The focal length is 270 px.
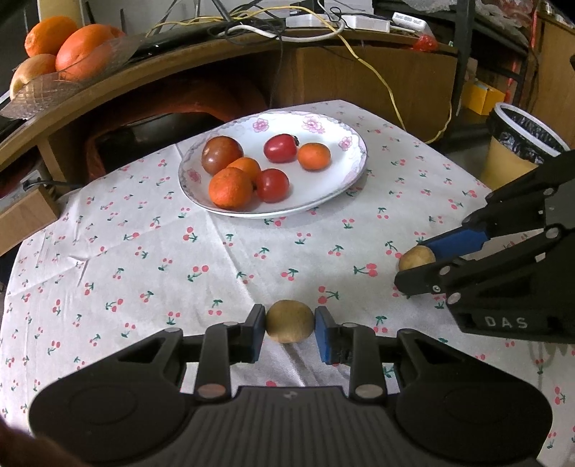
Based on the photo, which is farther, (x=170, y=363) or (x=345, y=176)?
(x=345, y=176)

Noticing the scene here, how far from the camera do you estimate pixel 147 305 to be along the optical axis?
18.4 cm

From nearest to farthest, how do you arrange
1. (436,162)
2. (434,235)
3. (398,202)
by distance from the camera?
(434,235) < (398,202) < (436,162)

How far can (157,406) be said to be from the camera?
5.0 centimetres

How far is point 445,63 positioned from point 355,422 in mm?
701

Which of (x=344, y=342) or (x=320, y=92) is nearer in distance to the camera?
(x=344, y=342)

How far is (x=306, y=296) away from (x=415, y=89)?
537 millimetres

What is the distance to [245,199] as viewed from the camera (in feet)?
0.678

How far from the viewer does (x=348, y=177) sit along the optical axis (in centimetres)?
22.5

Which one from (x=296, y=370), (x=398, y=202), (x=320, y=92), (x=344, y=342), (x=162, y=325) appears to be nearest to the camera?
(x=344, y=342)

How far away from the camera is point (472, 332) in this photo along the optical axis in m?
0.092

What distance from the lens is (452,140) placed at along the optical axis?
712mm

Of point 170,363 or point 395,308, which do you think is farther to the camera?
point 395,308

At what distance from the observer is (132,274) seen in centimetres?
20.3

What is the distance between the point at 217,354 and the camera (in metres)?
0.078

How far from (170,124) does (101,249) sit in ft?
0.860

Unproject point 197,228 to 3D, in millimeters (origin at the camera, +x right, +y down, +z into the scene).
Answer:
(-82, -18, 232)

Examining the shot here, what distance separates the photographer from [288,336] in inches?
5.57

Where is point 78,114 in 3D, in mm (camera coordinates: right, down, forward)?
(-271, -173, 230)

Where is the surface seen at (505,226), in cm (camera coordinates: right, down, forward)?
(13.2, -1.4, 12.3)

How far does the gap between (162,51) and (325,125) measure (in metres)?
0.309

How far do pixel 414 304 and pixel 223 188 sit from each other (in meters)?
0.164

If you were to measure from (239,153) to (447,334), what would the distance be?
9.35 inches
